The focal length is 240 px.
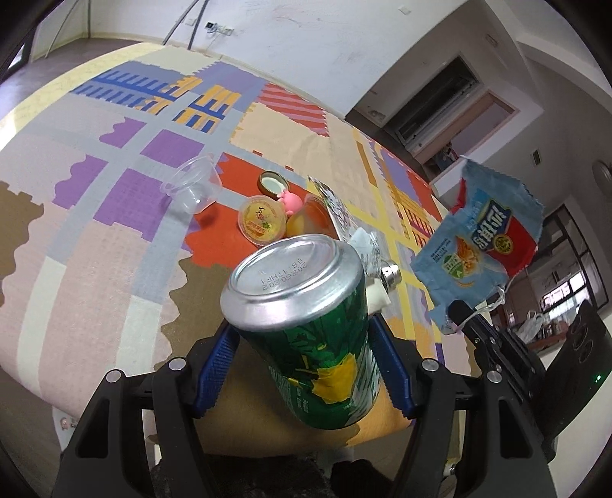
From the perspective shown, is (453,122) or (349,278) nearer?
(349,278)

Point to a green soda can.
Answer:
[309, 318]

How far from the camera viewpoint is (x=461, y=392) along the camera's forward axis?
5.9 cm

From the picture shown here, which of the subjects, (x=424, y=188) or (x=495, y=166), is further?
(x=495, y=166)

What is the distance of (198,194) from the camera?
0.21m

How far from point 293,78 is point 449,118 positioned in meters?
2.77

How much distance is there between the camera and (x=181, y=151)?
0.730 ft

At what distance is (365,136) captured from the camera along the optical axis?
0.65m

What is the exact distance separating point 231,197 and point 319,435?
246mm

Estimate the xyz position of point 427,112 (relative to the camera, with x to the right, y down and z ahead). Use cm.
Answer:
(220.2, -260.5, 318.9)

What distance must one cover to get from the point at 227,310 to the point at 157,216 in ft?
0.48

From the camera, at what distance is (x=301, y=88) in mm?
1834

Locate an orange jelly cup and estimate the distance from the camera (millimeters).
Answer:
(262, 224), 210 millimeters

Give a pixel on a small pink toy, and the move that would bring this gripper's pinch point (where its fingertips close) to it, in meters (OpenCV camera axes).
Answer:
(290,201), offset (-0.015, -0.097, 0.121)

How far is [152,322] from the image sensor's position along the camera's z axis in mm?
137

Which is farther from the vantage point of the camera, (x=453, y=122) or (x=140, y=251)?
(x=453, y=122)

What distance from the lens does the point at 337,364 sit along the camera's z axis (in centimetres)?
8.8

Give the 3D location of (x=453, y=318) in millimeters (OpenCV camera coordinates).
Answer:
(111, 44, 146)

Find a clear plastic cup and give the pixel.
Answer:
(196, 187)

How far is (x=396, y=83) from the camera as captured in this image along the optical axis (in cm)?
253.4

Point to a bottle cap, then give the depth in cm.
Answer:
[272, 182], 27.7 cm

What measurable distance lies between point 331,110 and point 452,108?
2502 mm
